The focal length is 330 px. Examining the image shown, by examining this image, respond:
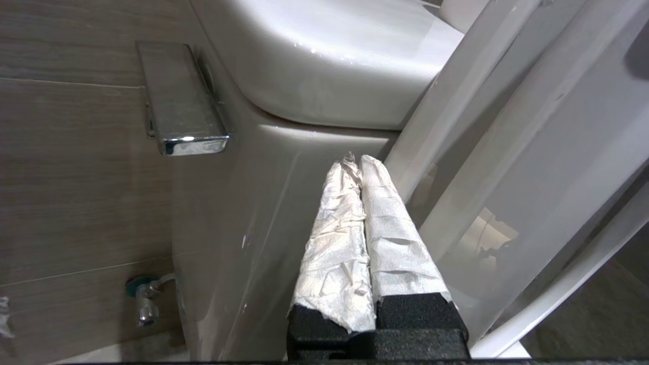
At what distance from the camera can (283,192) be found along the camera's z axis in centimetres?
14.4

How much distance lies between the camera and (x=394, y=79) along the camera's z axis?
124 mm

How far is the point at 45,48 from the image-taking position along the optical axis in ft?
0.940

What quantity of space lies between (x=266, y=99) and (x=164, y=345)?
2.547ft

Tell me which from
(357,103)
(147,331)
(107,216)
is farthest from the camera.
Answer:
(147,331)

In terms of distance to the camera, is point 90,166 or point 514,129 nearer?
point 514,129

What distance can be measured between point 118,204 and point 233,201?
349 millimetres

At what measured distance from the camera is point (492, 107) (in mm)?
117

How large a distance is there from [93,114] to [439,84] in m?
0.367

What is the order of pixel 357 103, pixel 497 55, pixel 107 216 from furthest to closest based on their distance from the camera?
pixel 107 216 → pixel 357 103 → pixel 497 55

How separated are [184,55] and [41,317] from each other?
22.90 inches

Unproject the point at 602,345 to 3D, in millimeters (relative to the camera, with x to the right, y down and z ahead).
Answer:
(899, 505, 1058)

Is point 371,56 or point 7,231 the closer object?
point 371,56

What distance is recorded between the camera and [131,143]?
1.256 feet

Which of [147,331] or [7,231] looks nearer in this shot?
[7,231]

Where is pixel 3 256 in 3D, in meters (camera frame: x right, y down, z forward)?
(-0.409, 0.085, 0.416)

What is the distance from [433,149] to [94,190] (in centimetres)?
43.2

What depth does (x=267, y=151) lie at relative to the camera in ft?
0.439

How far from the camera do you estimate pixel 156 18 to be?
307 millimetres

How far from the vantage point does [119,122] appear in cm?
36.0

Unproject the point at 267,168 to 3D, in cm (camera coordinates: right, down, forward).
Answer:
(-2.4, -0.9, 13.8)

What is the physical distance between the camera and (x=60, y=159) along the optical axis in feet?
1.182

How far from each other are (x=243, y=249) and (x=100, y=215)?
36.6 centimetres
